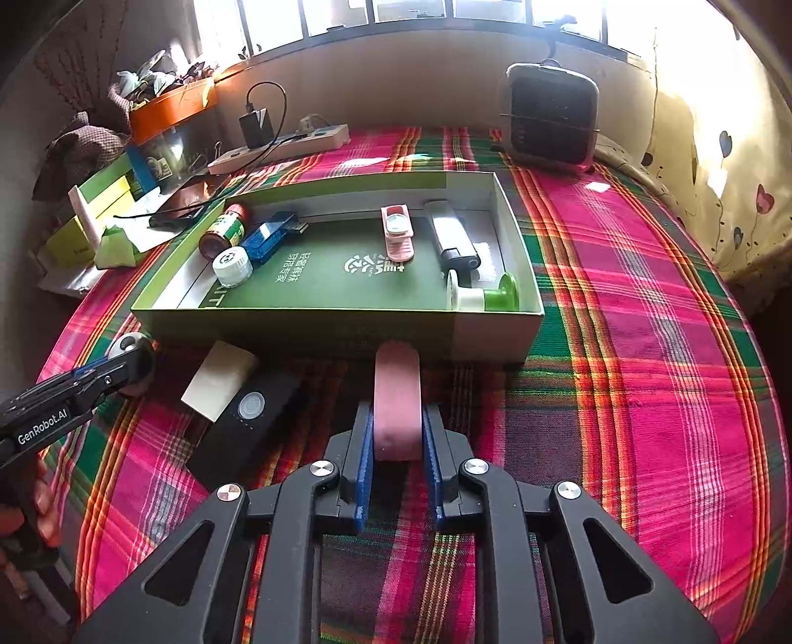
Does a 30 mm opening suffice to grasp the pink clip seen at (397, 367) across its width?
Yep.

